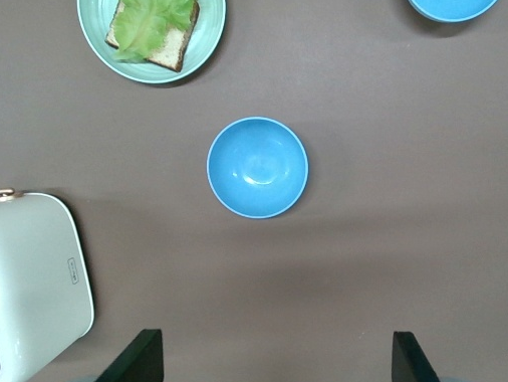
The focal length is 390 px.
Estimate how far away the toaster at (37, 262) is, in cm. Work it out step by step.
Physical span ~ 23.8 cm
Opposite edges: (37, 193), (37, 372)
Span in pixels = 372 - 193 = 179 px
Depth = focal length * physical span / span in pixels = 390 * 23.8 / 179 = 51.9 cm
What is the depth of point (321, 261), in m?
0.58
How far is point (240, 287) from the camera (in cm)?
59.2
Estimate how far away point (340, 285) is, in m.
0.59
